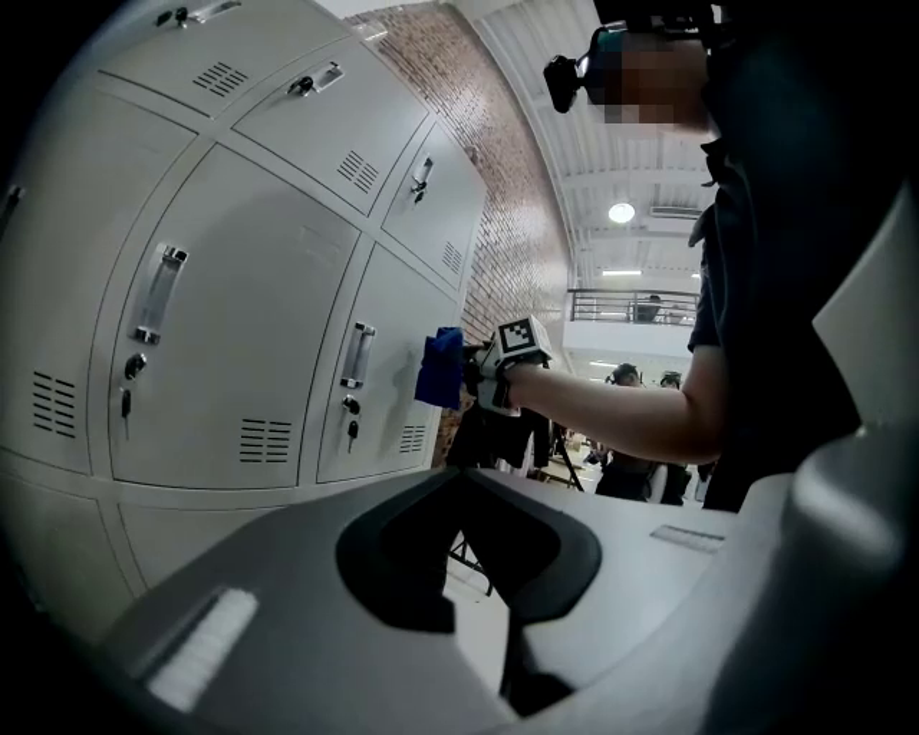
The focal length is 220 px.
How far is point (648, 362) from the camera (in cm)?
373.0
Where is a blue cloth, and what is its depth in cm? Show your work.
Location: (438, 366)
Edges: (436, 406), (447, 327)
Size in the image = sqrt((447 - 436)**2 + (406 - 327)**2) = 80 px
Physical size ~ 15.5 cm
Distance = focal length * physical size / size in the image = 220 * 15.5 / 80 = 42.6 cm
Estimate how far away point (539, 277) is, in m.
2.753
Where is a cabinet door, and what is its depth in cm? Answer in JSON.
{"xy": [388, 361], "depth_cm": 39.2}
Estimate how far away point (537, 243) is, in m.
2.636
